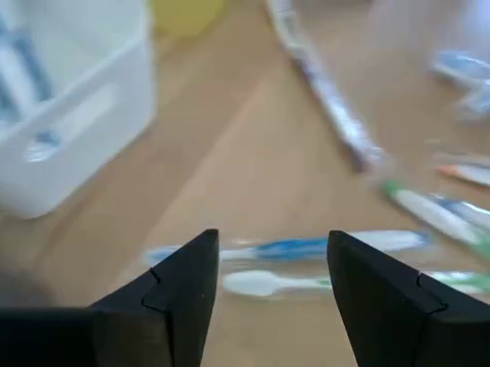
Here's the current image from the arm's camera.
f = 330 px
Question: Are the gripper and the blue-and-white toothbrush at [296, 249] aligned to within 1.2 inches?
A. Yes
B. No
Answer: B.

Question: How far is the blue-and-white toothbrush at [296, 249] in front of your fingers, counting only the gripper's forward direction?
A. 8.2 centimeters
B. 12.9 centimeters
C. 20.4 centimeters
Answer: A.

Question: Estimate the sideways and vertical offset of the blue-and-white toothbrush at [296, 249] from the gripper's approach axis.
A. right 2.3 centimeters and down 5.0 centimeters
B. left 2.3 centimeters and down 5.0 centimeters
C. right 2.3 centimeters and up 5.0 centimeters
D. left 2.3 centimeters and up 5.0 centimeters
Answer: A.

